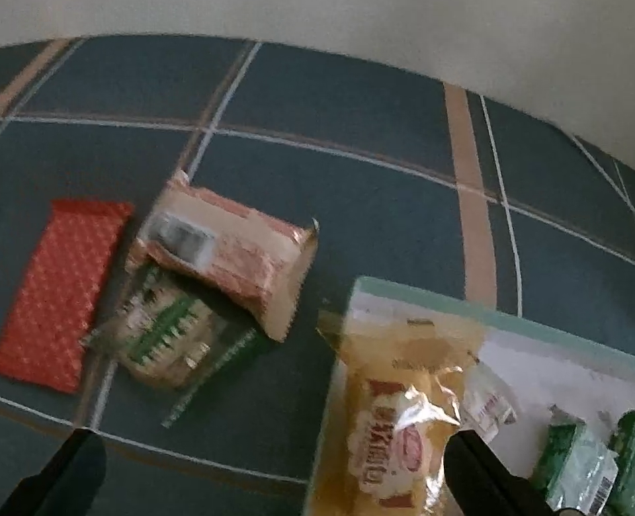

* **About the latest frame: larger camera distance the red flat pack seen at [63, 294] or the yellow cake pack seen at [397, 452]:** the red flat pack
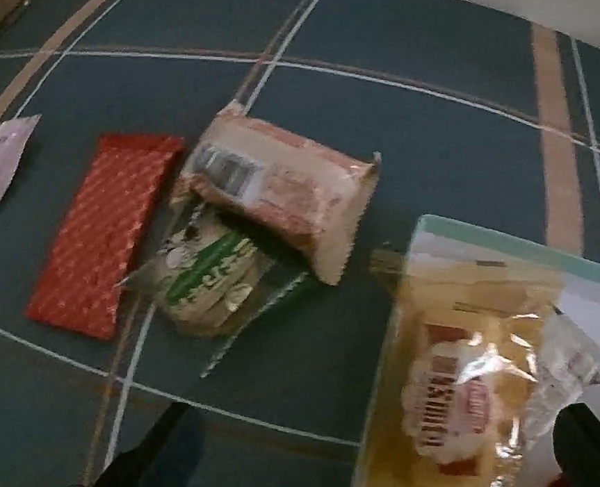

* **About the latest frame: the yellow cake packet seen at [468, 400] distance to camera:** 4.9 inches
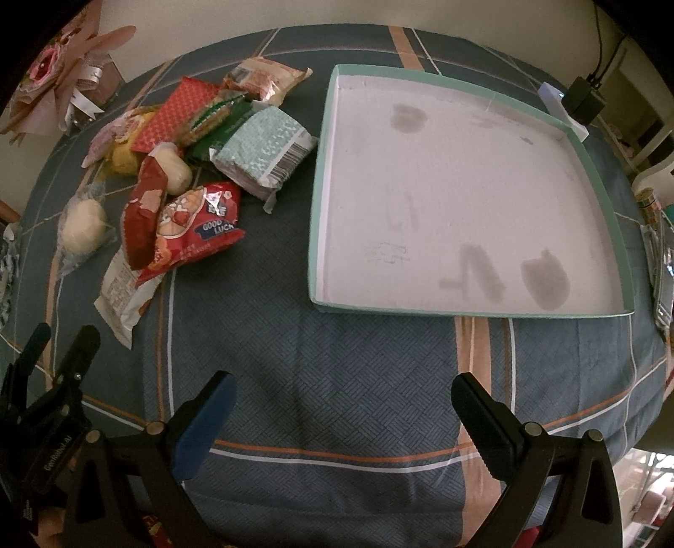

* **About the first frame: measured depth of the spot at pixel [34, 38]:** 14.1 inches
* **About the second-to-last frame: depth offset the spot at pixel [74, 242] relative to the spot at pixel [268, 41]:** -3.4 inches
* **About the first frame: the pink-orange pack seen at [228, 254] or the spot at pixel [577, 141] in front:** the pink-orange pack seen at [228, 254]
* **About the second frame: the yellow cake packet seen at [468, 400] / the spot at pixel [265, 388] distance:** 3.7 inches
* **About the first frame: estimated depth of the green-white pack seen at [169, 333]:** 7.3 inches
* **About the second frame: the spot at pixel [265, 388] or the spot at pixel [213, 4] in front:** the spot at pixel [265, 388]
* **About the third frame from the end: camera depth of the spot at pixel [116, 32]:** 14.5 inches
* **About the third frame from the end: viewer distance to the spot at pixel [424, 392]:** 6.1 inches
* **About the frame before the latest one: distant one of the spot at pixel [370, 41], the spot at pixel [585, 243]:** the spot at pixel [370, 41]
